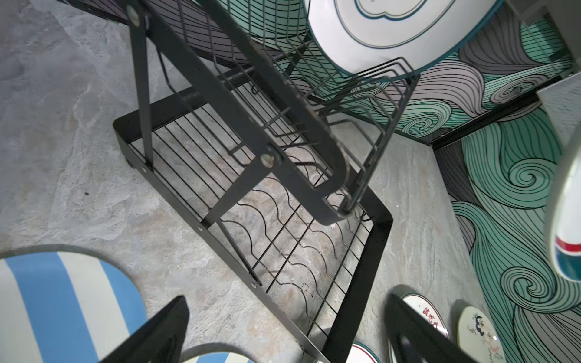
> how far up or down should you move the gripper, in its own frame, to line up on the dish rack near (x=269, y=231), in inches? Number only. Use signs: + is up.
-5.3
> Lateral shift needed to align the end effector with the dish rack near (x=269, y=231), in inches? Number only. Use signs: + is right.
-1.1
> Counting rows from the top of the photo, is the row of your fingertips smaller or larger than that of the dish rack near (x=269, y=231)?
larger
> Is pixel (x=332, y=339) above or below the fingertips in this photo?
below
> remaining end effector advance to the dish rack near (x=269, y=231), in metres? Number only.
0.214
